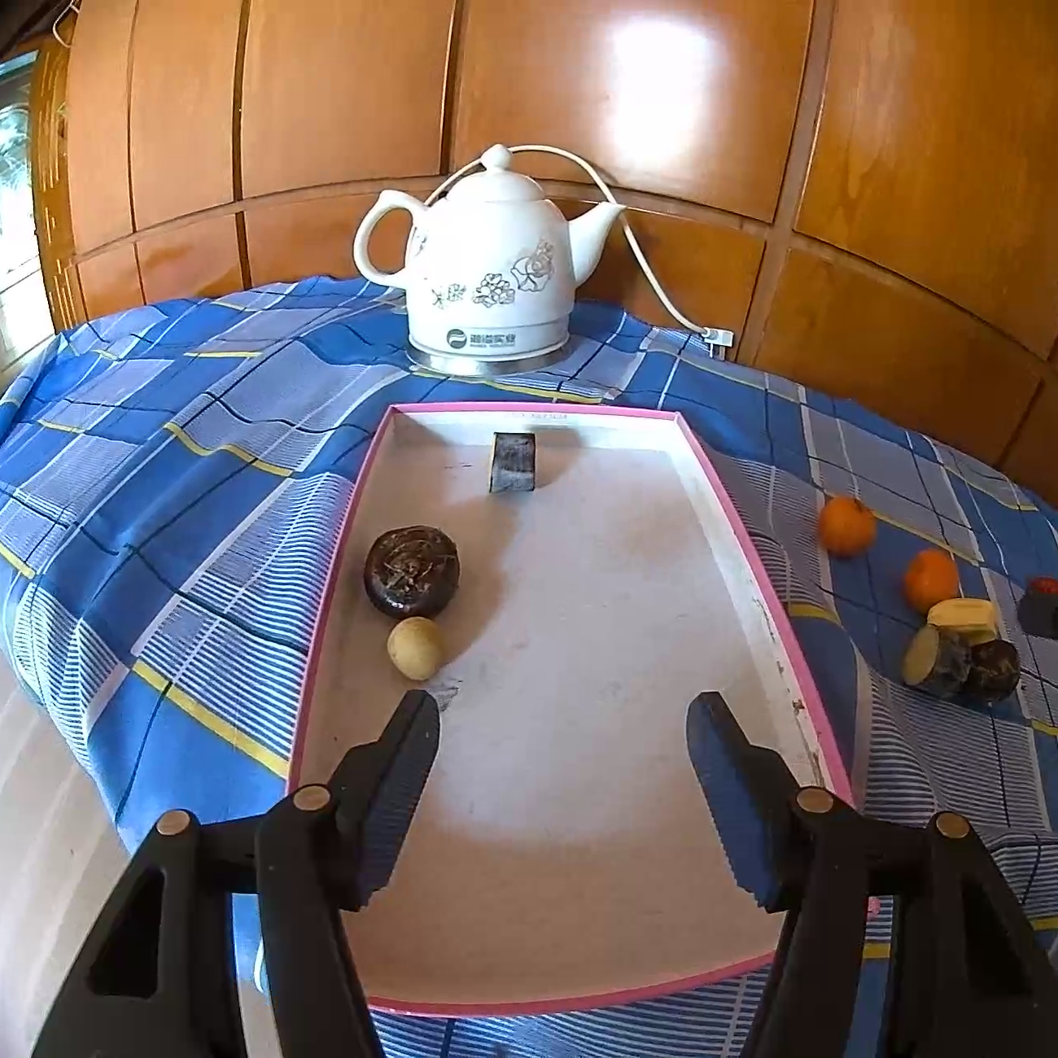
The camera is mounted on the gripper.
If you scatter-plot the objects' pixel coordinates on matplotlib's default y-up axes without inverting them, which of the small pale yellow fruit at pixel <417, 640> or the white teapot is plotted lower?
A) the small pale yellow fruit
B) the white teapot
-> B)
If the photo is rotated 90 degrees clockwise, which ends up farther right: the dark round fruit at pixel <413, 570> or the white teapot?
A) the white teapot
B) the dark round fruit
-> A)
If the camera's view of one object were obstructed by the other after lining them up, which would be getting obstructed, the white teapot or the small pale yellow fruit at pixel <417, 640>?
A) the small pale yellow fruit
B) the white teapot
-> B)
